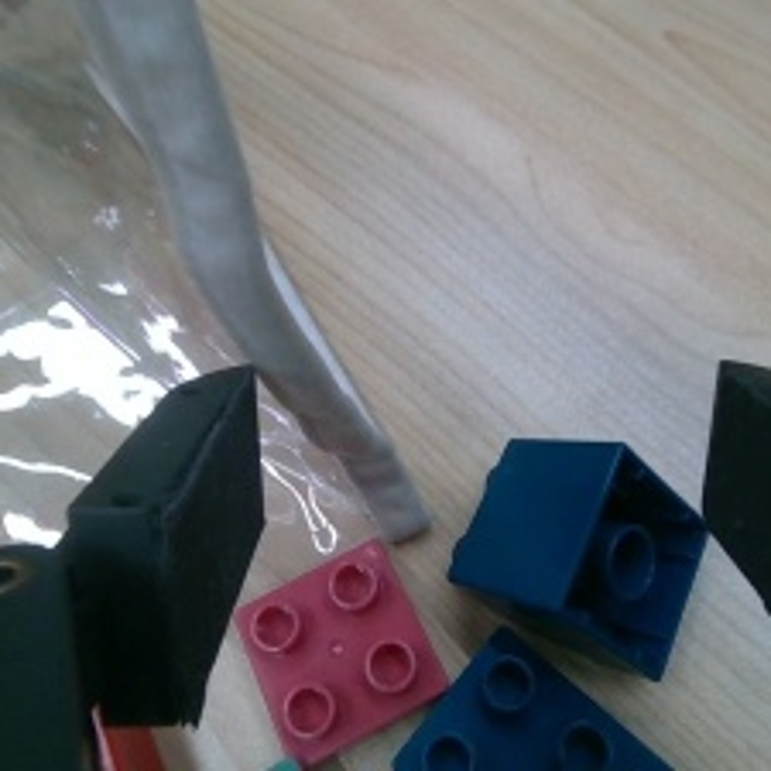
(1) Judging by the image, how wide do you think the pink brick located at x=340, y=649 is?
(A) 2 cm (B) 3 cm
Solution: B
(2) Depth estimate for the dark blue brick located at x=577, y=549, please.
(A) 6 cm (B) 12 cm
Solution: B
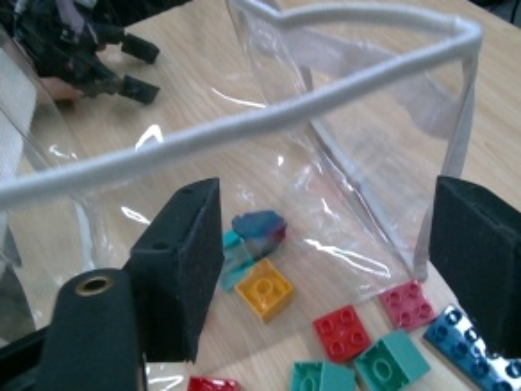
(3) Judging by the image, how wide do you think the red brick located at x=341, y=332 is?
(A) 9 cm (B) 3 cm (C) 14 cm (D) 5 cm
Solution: B
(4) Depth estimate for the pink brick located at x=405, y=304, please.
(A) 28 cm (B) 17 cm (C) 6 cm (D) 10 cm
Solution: A
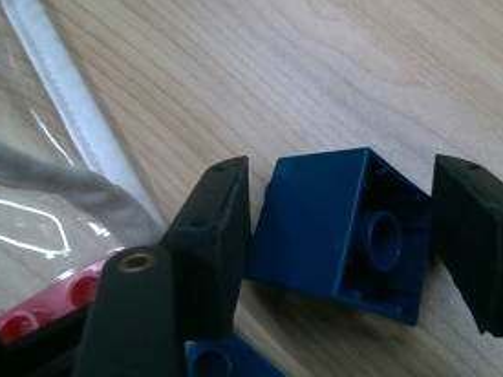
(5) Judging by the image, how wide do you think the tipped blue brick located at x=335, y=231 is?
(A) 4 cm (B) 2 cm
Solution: A
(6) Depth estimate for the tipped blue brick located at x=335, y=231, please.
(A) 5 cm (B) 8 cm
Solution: B
